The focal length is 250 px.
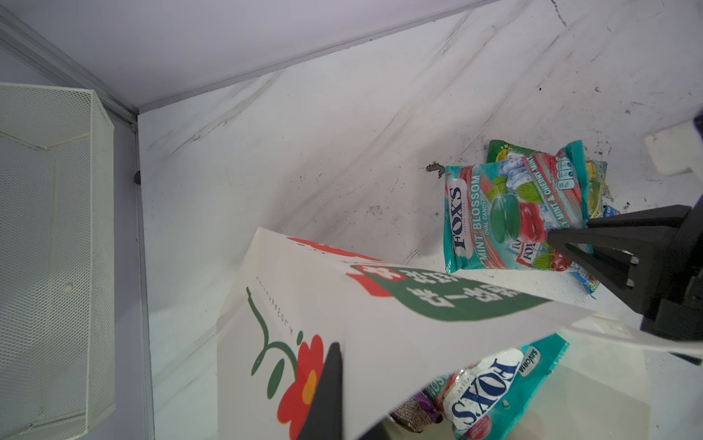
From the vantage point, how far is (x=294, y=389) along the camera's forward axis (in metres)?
0.11

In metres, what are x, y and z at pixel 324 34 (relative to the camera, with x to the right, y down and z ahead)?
(-0.039, -0.329, 0.480)

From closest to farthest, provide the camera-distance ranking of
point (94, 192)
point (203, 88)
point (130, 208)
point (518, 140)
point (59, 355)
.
point (94, 192)
point (59, 355)
point (518, 140)
point (130, 208)
point (203, 88)

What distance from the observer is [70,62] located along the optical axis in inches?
16.29

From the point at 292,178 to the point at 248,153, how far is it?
9.9 cm

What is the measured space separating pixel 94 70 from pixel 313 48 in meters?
0.39

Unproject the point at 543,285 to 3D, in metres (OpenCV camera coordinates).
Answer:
(0.292, 0.094, 0.363)

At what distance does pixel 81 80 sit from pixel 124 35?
0.12 metres

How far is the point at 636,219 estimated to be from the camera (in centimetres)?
19.3

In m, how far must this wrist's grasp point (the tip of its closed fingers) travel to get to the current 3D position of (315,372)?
0.02

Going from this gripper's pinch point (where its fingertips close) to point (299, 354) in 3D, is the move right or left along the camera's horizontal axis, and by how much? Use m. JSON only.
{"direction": "left", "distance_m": 0.021}

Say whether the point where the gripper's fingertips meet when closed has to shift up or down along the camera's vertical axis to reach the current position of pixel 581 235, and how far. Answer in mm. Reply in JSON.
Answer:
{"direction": "up", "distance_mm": 35}

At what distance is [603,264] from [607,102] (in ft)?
1.20

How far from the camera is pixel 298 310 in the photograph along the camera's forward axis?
13.4cm

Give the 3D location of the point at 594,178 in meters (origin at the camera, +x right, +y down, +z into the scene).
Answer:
(0.360, -0.051, 0.357)

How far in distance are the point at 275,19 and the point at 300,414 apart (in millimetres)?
528

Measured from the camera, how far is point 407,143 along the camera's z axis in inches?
16.99

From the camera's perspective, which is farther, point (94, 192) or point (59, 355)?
point (59, 355)

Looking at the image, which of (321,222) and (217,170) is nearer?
(321,222)

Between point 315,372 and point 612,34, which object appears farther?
point 612,34

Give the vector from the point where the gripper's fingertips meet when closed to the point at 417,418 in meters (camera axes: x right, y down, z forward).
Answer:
(0.067, 0.121, 0.132)

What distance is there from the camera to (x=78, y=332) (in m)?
0.28

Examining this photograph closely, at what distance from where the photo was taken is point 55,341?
11.11 inches

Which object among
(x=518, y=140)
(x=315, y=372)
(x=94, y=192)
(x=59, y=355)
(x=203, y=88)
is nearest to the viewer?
(x=315, y=372)

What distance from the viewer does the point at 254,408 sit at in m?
0.15

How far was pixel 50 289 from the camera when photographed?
0.30 meters

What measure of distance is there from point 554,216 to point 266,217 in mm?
386
